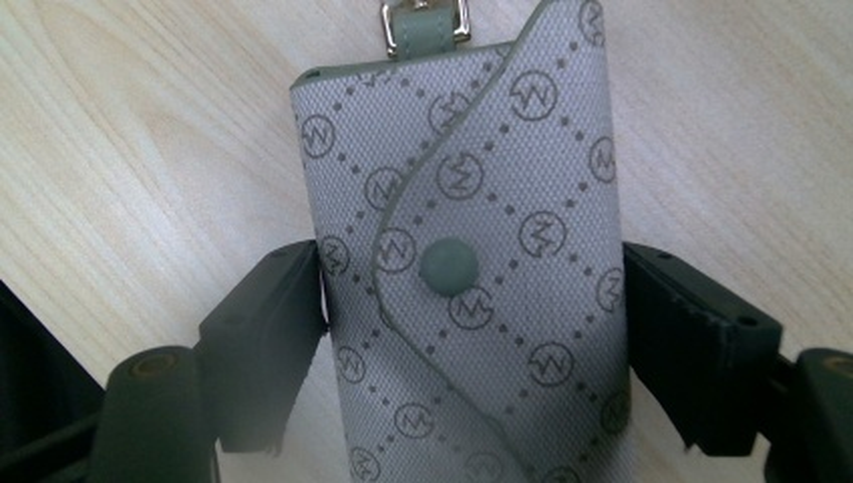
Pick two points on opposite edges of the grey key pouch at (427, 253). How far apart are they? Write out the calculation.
Real size ≈ 5.8 cm
Edge pixels: (323, 262), (620, 237)
Size in the image = √((620 − 323)² + (262 − 237)²) = 298 px
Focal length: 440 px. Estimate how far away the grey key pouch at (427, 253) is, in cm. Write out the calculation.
Depth = focal length × real size / size in the image = 440 × 5.8 / 298 = 8.6 cm
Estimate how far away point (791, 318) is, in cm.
9.9
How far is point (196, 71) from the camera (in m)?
0.111
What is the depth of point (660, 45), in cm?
9.4
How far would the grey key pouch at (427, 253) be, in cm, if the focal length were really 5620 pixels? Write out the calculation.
Depth = focal length × real size / size in the image = 5620 × 5.8 / 298 = 109.4 cm
